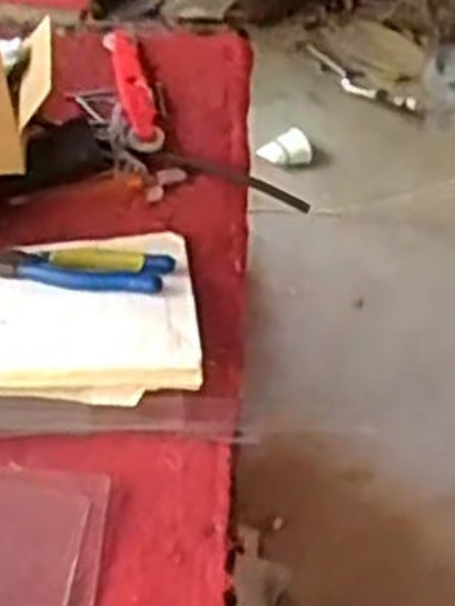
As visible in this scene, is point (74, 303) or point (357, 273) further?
point (357, 273)

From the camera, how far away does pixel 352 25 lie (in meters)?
2.478

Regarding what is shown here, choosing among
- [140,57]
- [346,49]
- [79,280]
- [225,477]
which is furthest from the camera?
[346,49]

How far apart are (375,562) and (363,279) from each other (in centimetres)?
57.7

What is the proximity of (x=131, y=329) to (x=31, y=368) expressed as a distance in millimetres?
87

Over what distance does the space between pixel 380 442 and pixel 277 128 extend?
829 mm

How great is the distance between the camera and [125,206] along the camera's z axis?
92.8cm

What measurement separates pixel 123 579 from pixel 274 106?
171.6 cm

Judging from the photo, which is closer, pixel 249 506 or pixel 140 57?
pixel 140 57

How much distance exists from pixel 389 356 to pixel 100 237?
101.6 centimetres

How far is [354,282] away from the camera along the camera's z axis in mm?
1930

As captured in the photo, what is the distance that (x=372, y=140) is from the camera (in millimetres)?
2278

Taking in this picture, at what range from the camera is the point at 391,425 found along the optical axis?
1.744 meters

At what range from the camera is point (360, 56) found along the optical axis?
2.436 m

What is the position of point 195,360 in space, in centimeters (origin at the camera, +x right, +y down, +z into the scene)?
(-2.4, 4.4, 77.6)

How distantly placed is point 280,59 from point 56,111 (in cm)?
153.9

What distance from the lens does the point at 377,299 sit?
1902mm

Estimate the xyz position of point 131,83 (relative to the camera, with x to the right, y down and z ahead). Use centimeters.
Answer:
(-9.4, -21.1, 101.7)

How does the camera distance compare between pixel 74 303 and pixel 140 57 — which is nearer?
pixel 74 303

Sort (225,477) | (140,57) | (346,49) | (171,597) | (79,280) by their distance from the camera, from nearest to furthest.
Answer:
(171,597) → (225,477) → (79,280) → (140,57) → (346,49)

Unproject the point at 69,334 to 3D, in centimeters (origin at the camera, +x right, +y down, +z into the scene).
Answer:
(-12.3, 2.4, 79.0)

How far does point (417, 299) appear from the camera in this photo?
192.8cm

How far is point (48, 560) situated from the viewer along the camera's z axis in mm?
677
